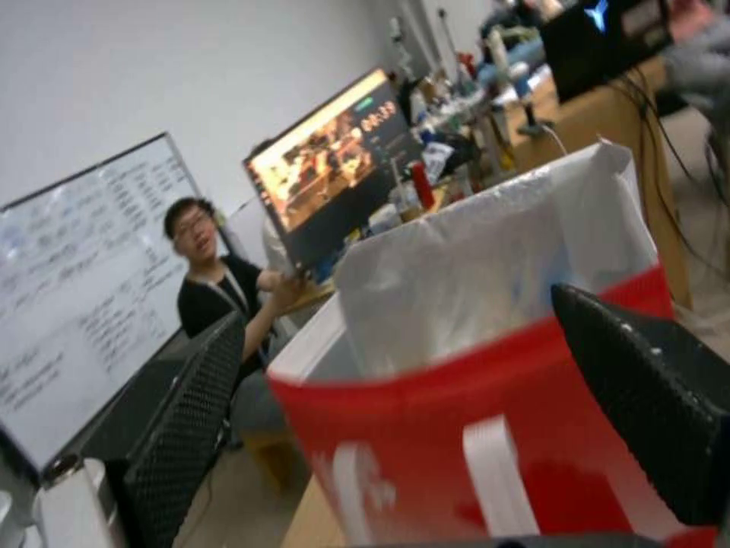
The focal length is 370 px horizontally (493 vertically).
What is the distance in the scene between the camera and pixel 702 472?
0.224 feet

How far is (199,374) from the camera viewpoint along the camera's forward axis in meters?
0.092

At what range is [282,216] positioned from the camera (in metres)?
1.133

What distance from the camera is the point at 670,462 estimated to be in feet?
0.248

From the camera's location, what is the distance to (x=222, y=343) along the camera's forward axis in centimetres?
10.4

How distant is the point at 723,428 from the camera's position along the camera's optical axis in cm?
6.5

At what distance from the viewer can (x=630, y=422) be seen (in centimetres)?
8.6

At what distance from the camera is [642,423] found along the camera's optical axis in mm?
83

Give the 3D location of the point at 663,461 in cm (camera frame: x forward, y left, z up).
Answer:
(7.8, -6.4, -3.0)

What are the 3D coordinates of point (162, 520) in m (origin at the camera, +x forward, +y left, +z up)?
(0.075, 0.041, -0.038)

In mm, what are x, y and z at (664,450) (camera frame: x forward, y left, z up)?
(77, -63, -28)

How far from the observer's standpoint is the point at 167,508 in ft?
0.251
